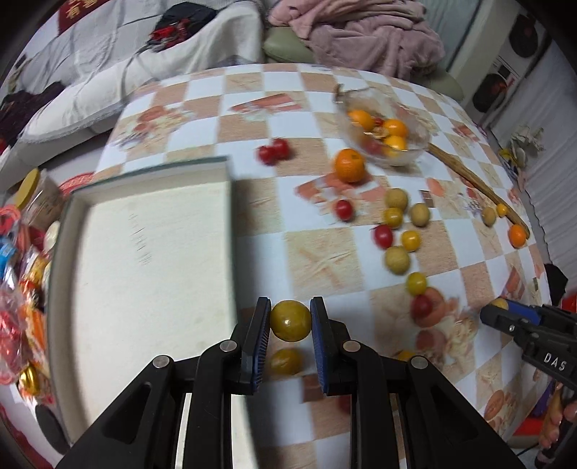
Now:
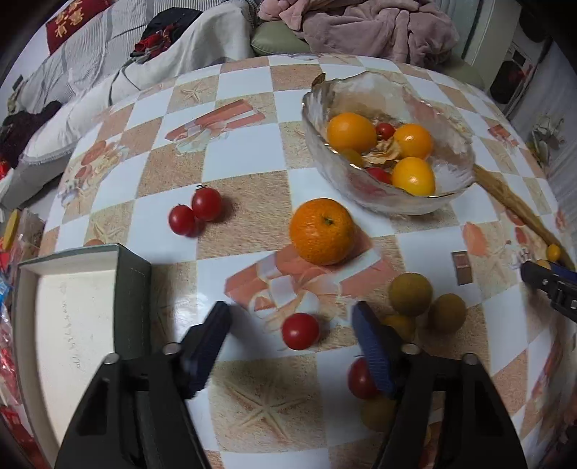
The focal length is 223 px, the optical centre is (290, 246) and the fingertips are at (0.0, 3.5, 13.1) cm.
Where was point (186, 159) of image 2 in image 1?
[252, 124]
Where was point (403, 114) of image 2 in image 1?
[389, 113]
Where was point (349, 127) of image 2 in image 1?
[359, 117]
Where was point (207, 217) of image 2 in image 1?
[282, 154]
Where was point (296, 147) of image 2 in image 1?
[326, 127]
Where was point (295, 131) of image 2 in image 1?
[323, 118]
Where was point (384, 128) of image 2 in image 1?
[378, 121]
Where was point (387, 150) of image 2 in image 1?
[380, 132]
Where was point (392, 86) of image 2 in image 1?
[383, 96]
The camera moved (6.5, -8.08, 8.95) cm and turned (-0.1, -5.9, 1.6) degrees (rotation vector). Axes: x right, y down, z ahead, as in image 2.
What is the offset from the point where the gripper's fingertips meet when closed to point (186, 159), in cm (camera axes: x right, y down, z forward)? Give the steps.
Same point in image 1: (252, 124)
Lens distortion: too large to triangulate
Depth ≈ 16.9 cm
Right of the camera ≈ -9.1 cm
Down from the camera ≈ -7.6 cm
From the fingertips = (right, down, depth) - fingertips = (-9.1, -7.6, 16.9) - (0.0, 3.5, 13.1) = (-9.1, -11.1, 3.8) cm
Between the fingers? no
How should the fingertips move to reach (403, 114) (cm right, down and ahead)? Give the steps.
Same point in image 1: (389, 113)
Lens distortion: too large to triangulate
Depth ≈ 15.6 cm
Right of the camera ≈ 10.2 cm
Down from the camera ≈ -11.9 cm
From the fingertips = (right, down, depth) - fingertips = (10.2, -11.9, 15.6) - (0.0, 3.5, 13.1) = (10.2, -15.4, 2.5) cm
Between the fingers? no
